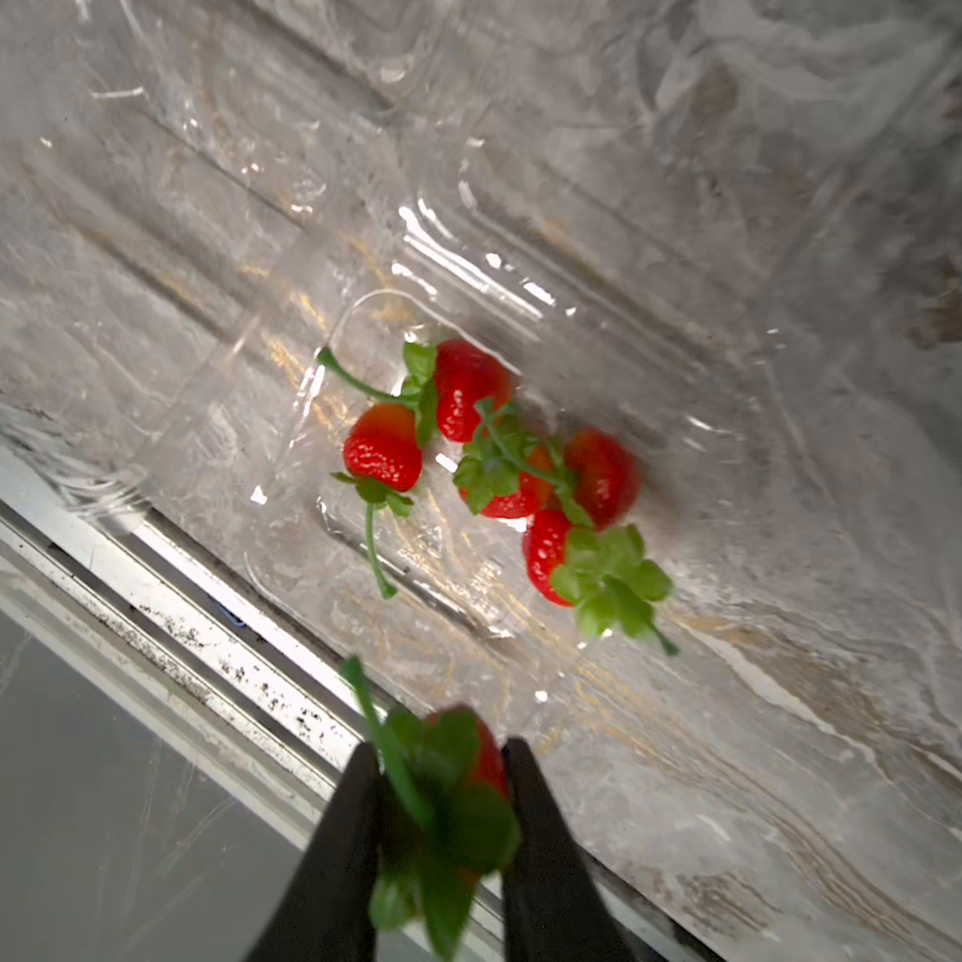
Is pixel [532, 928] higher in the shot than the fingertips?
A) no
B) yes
A
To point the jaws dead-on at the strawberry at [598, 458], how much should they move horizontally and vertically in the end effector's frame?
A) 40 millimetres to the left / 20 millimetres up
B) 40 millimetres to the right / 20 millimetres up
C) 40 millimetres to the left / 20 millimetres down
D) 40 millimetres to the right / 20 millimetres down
B
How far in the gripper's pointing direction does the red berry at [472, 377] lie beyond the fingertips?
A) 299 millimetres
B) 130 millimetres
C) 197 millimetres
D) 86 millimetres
D
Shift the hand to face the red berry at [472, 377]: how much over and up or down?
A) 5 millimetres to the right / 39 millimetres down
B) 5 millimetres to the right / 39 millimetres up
B
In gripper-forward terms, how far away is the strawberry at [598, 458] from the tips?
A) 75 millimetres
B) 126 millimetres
A
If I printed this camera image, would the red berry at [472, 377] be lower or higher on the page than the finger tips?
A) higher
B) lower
A
